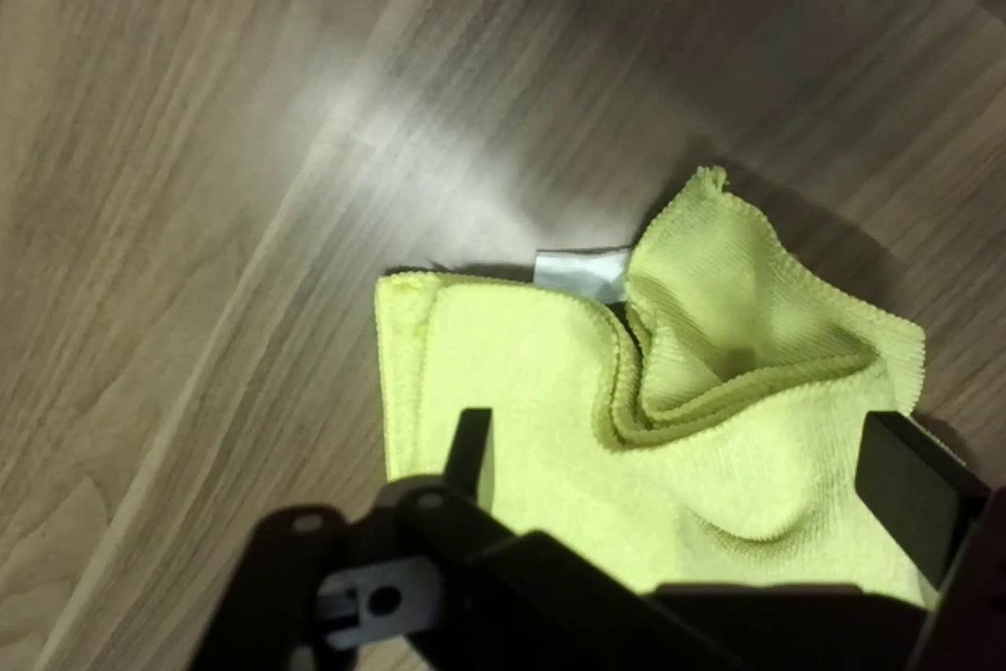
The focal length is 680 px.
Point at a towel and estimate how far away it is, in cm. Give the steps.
Pixel: (677, 422)
Edges: (381, 382), (921, 386)
Span in pixels = sqrt((921 - 381)^2 + (386 - 382)^2) = 540 px
Actual span: about 18.1 cm
Distance from the camera = focal length * actual span / span in pixels = 680 * 18.1 / 540 = 22.8 cm
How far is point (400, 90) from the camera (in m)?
0.218
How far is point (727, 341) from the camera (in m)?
0.222
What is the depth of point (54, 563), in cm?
31.2
